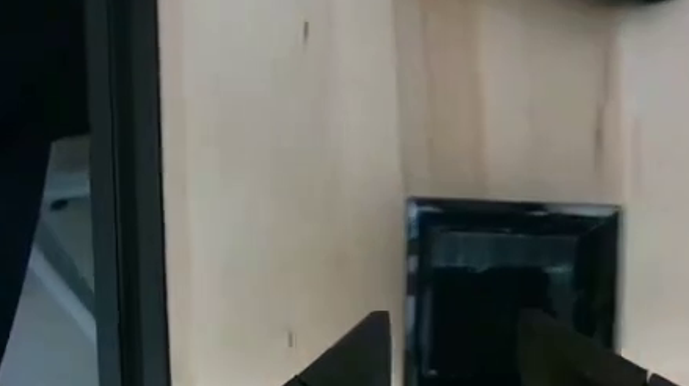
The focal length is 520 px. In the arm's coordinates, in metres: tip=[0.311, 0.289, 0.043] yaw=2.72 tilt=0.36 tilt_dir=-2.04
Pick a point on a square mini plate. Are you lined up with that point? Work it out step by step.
Square mini plate: pixel (506, 256)
Spot straight below the gripper: (454, 318)
Offset right in the image ~ 0.014 m
Offset up in the image ~ 0.017 m
Image right, in the arm's axes = (cos(yaw), sin(yaw)) = (cos(2.72), sin(2.72)) = (-0.912, 0.409)
Image up, in the arm's axes = (-sin(yaw), cos(yaw)) = (-0.409, -0.912)
Move = offset right * image right + offset up * image up = 0.014 * (-0.912, 0.409) + 0.017 * (-0.409, -0.912) = (-0.020, -0.010) m
Target = tip + move = (0.311, 0.289) + (-0.020, -0.010) = (0.291, 0.279) m
Length of the move = sqrt((-0.020)**2 + (-0.010)**2) = 0.022 m
Lined up (within 0.02 m)? 0.022 >= 0.02, so no
